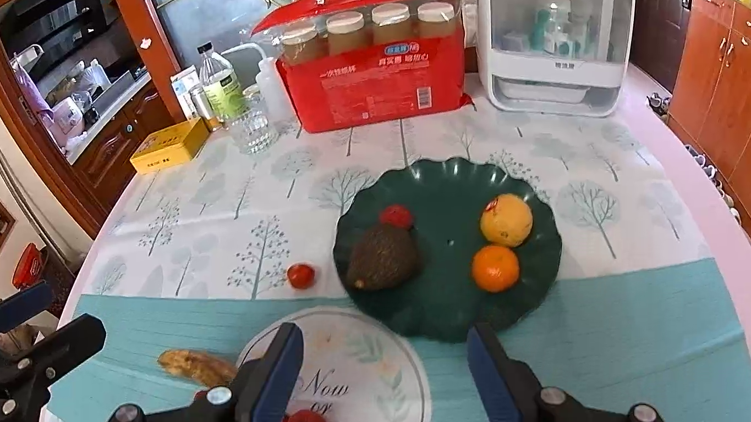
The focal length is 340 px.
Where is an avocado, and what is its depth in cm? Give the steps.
Pixel: (384, 258)
Endpoints: (350, 256), (419, 256)
Apparent size = 419 - 350 = 69 px
Actual size ≈ 6.4 cm
Distance = focal length * actual size / apparent size = 340 * 6.4 / 69 = 31.5 cm
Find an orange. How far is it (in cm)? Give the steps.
Pixel: (494, 263)
Endpoints: (471, 268), (519, 268)
Apparent size = 519 - 471 = 48 px
Actual size ≈ 4.5 cm
Distance = focal length * actual size / apparent size = 340 * 4.5 / 48 = 31.9 cm
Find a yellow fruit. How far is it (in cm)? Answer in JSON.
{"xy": [507, 218], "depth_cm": 31.5}
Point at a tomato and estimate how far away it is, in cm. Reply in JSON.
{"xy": [302, 273], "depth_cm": 34.8}
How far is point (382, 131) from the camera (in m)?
0.526
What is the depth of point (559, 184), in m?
0.394
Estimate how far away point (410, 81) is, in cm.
47.6
